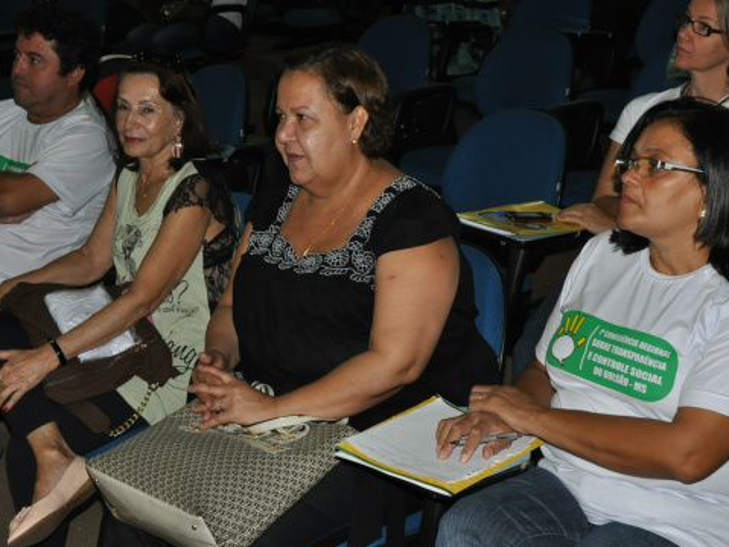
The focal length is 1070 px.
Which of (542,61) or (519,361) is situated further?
(542,61)

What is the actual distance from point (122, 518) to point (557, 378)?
865mm

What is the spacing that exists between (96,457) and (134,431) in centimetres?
33

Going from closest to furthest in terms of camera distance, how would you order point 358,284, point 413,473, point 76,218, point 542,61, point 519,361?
1. point 413,473
2. point 358,284
3. point 519,361
4. point 76,218
5. point 542,61

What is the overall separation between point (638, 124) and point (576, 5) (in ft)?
12.1

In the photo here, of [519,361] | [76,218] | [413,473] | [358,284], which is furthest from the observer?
[76,218]

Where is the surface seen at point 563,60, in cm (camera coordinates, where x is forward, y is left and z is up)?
(437, -80, 86)

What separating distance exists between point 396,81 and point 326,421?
318 centimetres

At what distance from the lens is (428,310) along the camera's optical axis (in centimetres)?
201

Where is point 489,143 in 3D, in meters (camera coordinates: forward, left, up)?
(3.43, -0.39, 0.41)

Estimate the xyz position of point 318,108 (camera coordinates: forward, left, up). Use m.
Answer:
(2.12, 0.09, 0.32)

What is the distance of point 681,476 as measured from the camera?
1717 mm

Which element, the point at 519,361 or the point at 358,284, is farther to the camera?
the point at 519,361

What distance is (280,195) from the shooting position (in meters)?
2.32

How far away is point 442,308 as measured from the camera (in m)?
2.02

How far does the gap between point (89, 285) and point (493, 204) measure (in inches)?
51.3

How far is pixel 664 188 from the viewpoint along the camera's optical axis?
6.14 ft

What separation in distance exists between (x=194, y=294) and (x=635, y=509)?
1.14 m

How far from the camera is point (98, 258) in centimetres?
280

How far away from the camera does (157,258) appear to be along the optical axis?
2.40 m

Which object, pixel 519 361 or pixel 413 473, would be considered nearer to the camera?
pixel 413 473

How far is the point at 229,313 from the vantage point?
2348mm

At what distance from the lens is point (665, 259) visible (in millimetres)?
1937
